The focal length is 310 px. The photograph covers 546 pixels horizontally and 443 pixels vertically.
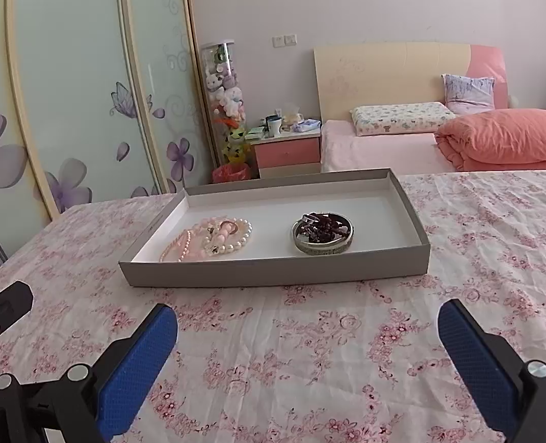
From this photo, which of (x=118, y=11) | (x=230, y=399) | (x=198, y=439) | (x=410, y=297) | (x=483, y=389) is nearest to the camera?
(x=483, y=389)

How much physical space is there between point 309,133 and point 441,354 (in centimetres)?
193.1

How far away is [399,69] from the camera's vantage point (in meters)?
1.93

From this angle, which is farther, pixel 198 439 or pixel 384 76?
pixel 384 76

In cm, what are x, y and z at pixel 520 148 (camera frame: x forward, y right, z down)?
(91.7, 95.2, -28.4)

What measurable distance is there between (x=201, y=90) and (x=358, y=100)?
1.19 m

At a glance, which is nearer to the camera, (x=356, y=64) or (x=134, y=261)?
(x=134, y=261)

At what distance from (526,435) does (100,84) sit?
1621mm

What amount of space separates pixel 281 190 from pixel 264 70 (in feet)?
6.59

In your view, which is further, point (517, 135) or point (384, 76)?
point (384, 76)

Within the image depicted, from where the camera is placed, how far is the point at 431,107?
5.961 feet

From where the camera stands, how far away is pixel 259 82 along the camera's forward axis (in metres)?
2.22

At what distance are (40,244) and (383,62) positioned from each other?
222.8cm

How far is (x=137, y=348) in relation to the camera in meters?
0.08

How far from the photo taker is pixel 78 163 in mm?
1121

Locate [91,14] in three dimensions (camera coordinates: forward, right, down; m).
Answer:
(1.056, -0.893, -0.954)

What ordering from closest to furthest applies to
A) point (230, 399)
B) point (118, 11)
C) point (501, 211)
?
point (230, 399) → point (501, 211) → point (118, 11)

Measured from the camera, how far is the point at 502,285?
0.23 metres

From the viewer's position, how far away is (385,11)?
1800mm

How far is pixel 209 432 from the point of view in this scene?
0.581 feet

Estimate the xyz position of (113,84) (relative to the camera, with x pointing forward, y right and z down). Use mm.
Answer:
(1318, -811, -668)

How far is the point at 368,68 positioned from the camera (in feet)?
6.48

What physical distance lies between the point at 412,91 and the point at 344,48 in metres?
0.58
